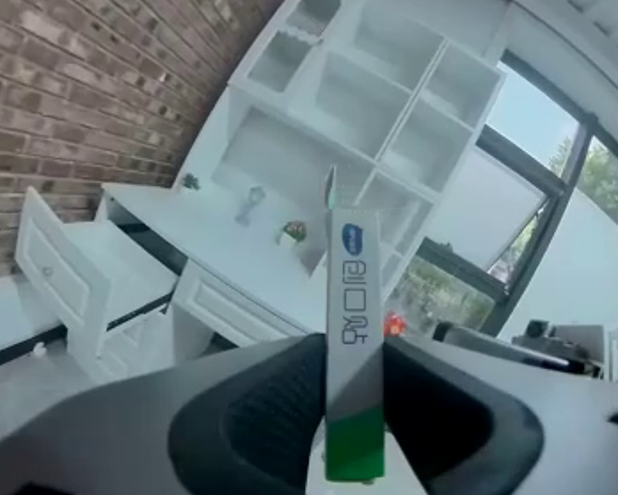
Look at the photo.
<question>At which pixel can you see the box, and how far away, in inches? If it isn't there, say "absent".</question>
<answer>(348,332), 4 inches</answer>
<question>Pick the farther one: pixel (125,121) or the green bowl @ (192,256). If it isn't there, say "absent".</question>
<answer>absent</answer>
